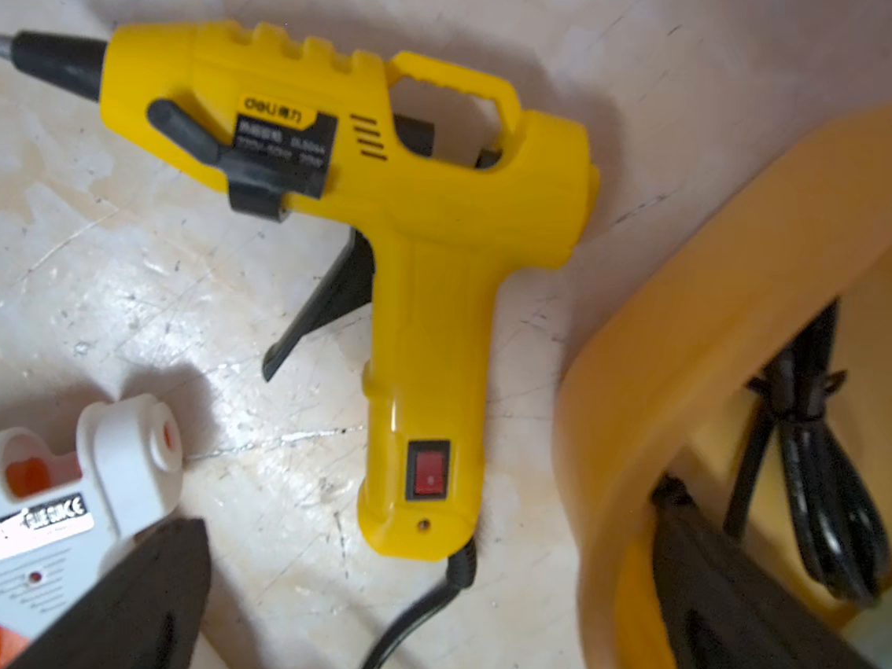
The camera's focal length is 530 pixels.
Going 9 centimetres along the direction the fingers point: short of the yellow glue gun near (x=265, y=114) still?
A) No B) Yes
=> A
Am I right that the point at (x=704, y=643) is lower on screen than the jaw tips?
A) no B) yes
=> B
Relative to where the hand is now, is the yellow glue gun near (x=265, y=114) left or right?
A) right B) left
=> B
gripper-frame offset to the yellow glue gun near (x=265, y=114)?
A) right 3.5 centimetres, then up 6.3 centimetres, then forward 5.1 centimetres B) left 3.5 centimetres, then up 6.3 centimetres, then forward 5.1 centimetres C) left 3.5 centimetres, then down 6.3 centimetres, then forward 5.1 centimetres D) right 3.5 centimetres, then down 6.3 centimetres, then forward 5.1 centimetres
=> B
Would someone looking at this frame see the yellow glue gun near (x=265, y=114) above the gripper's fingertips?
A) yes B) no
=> A
